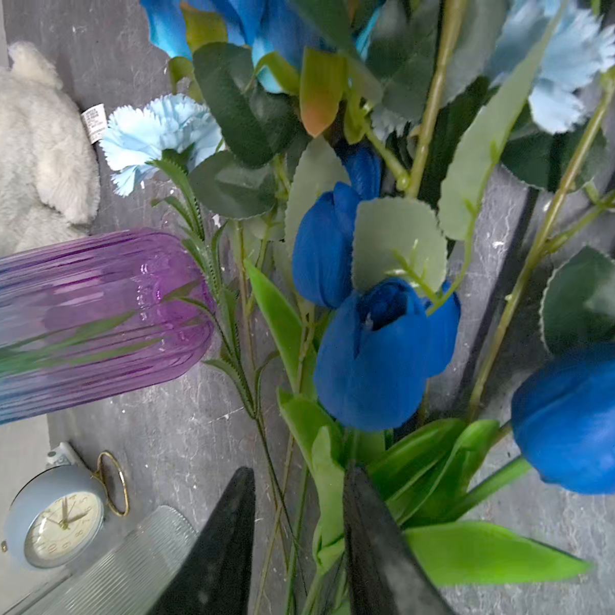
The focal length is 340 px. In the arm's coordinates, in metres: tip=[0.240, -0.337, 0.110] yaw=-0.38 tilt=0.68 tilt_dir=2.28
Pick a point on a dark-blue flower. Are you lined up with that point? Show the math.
Dark-blue flower: at (601, 411)
Spot straight below the gripper: (413, 371)
Gap right in the picture ≈ 0.066 m
Gap up in the picture ≈ 0.021 m (as if seen from straight overhead; perspective puts the point's pixel below the landing spot)
Picture right, in the arm's axes = (cos(yaw), sin(yaw)) = (cos(-0.38), sin(-0.38)) = (0.929, -0.371)
Picture up, in the arm's axes = (-sin(yaw), cos(yaw)) = (0.371, 0.929)
Move = gap right · picture right + gap up · picture up = 0.066 · (0.929, -0.371) + 0.021 · (0.371, 0.929) = (0.069, -0.005) m
Goal = tip + move = (0.240, -0.337) + (0.069, -0.005) = (0.309, -0.342) m
Distance to move = √(0.069² + (-0.005)²) = 0.069 m
Lined up (within 0.02 m)? 0.069 ≥ 0.02, so no
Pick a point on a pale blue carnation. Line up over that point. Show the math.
Pale blue carnation: at (173, 122)
Spot straight below the gripper: (413, 371)
Gap right in the picture ≈ -0.117 m
Gap up in the picture ≈ 0.119 m
Picture right, in the arm's axes = (cos(yaw), sin(yaw)) = (cos(-0.38), sin(-0.38)) = (0.929, -0.371)
Picture up, in the arm's axes = (-sin(yaw), cos(yaw)) = (0.371, 0.929)
Move = gap right · picture right + gap up · picture up = -0.117 · (0.929, -0.371) + 0.119 · (0.371, 0.929) = (-0.065, 0.154) m
Goal = tip + move = (0.240, -0.337) + (-0.065, 0.154) = (0.175, -0.183) m
Distance to move = √((-0.065)² + 0.154²) = 0.167 m
Already lined up (within 0.02 m)? 0.167 ≥ 0.02, so no
